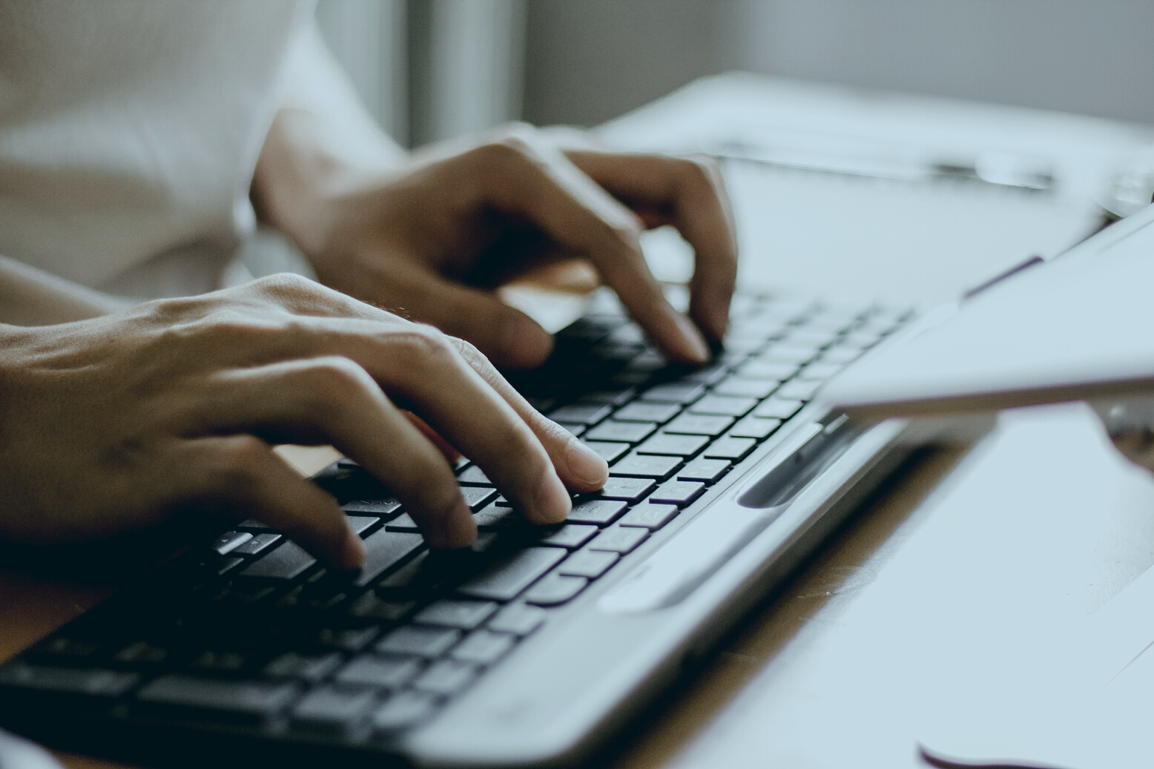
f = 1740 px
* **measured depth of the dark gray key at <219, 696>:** 0.373 meters
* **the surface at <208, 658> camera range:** 0.388 meters
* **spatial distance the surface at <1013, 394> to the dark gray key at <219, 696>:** 0.181 meters
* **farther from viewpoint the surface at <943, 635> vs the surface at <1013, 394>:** The surface at <943, 635>
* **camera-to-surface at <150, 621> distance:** 0.408 meters
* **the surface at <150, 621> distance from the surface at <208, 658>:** 0.027 meters
